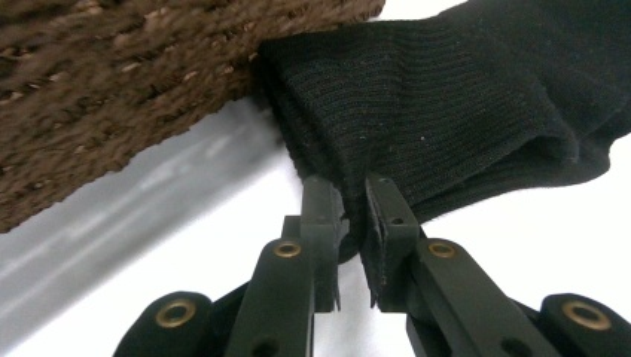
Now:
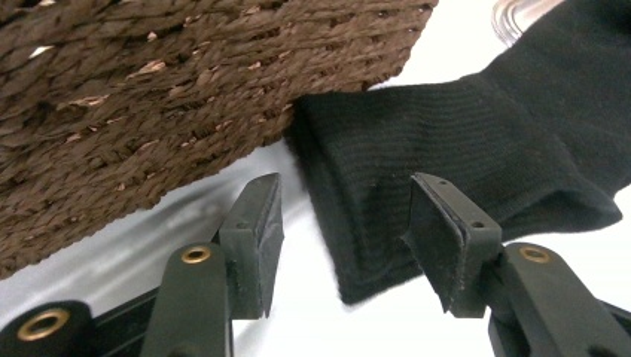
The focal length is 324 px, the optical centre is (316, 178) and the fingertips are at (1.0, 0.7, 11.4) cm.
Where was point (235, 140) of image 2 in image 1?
[202, 94]
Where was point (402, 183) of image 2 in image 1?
[387, 133]
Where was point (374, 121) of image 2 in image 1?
[352, 62]
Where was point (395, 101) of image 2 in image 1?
[372, 39]
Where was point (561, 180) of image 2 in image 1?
[544, 126]
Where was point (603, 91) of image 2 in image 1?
[593, 34]
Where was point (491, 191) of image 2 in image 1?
[470, 139]
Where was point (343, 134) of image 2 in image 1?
[319, 80]
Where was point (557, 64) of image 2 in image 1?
[544, 5]
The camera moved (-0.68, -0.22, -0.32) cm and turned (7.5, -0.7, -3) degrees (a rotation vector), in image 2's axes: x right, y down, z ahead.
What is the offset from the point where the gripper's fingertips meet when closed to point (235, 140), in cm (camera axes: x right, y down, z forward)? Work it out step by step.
Same point in image 1: (202, 94)
Lens distortion: small
Corrected for the turn = (202, 94) rotated by (-7.5, 0.7, 3) degrees = (213, 133)
Shift in x = 213 - 235 = -22 px
Pixels from centre = 213 - 316 = -103 px
Depth = (focal length * move right - pixels from centre * move ahead) / shift = (324 * (-0.68) - (-103) * (-0.32)) / (-22) = (-220.32 - 32.96) / (-22) = -253.28 / (-22) = 11.5 cm
Right of the camera = (x - centre x) * depth / focal length = (235 - 316) * 11.5 / 324 = -2.9 cm
Down from the camera = (y - centre y) * depth / focal length = (140 - 178) * 11.5 / 324 = -1.3 cm
Offset = (right, down, depth) - fingertips = (-2.9, -1.3, 11.5) - (1.0, 0.7, 11.4) = (-3.9, -2.0, 0.1) cm
Between the fingers? no
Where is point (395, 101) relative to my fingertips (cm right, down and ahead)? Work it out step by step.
Same point in image 1: (372, 39)
Lens distortion: small
Corrected for the turn = (372, 39) rotated by (-7.5, 0.7, 3) degrees = (379, 90)
Shift in x = 379 - 395 = -16 px
Pixels from centre = 379 - 316 = 63 px
Depth = (focal length * move right - pixels from centre * move ahead) / shift = (324 * (-0.68) - 63 * (-0.32)) / (-16) = (-220.32 - (-20.16)) / (-16) = -200.16 / (-16) = 12.5 cm
Right of the camera = (x - centre x) * depth / focal length = (395 - 316) * 12.5 / 324 = 3.0 cm
Down from the camera = (y - centre y) * depth / focal length = (101 - 178) * 12.5 / 324 = -3.0 cm
Offset = (right, down, depth) - fingertips = (3.0, -3.0, 12.5) - (1.0, 0.7, 11.4) = (2.0, -3.7, 1.1) cm
Between the fingers? no
